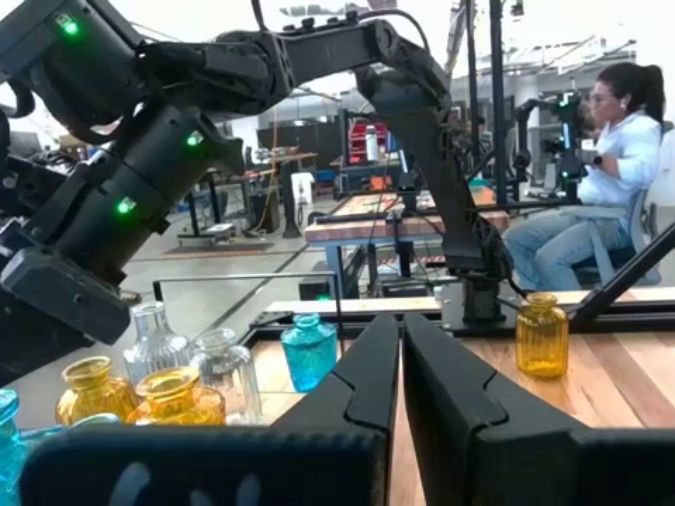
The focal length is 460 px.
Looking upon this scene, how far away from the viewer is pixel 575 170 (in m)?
1.850

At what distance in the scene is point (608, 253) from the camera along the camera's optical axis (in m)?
1.975

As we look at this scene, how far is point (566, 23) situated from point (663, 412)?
4.699 m

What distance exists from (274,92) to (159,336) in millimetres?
246

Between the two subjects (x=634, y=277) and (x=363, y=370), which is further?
(x=634, y=277)

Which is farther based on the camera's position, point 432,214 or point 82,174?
point 432,214

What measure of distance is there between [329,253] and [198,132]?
1525 mm

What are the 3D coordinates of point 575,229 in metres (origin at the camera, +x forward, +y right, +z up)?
(1.987, 1.072, 0.104)

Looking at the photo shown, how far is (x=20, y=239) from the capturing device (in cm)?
26.0

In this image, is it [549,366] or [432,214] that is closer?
[549,366]

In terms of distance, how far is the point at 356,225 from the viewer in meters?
1.782

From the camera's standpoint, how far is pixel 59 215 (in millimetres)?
266

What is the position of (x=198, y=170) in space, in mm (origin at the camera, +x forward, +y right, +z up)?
(299, -89, 53)

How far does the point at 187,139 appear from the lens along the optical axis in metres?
0.287

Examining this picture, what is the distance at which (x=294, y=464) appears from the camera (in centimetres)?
3.5

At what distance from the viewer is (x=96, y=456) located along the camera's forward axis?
0.035m

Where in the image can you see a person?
(612, 156)

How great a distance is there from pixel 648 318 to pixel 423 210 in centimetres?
120.6
